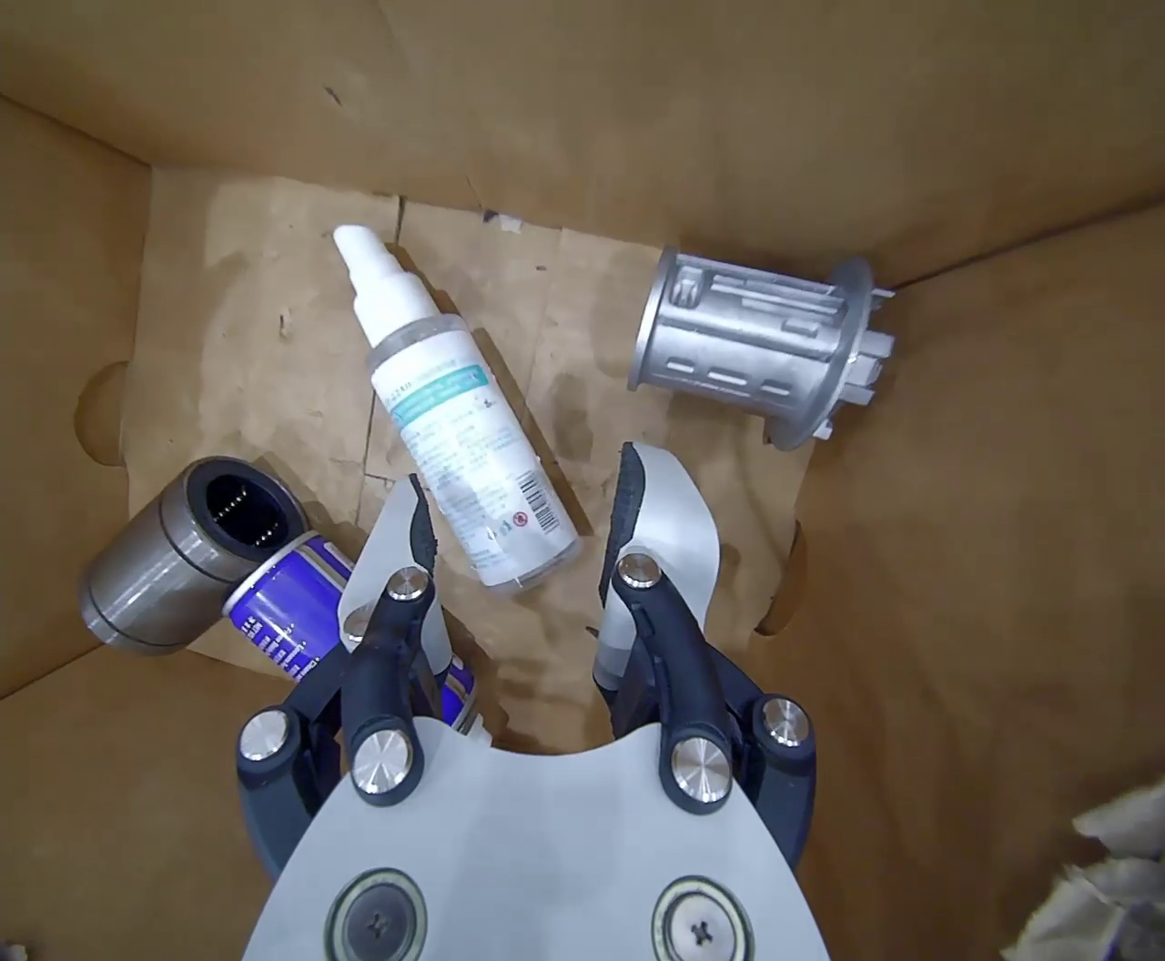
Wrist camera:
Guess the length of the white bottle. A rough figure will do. The length of the white bottle is about 14 centimeters.
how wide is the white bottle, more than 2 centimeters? Yep
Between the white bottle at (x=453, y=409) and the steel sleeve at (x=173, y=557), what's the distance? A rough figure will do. From the white bottle to the steel sleeve it is 11 centimeters.
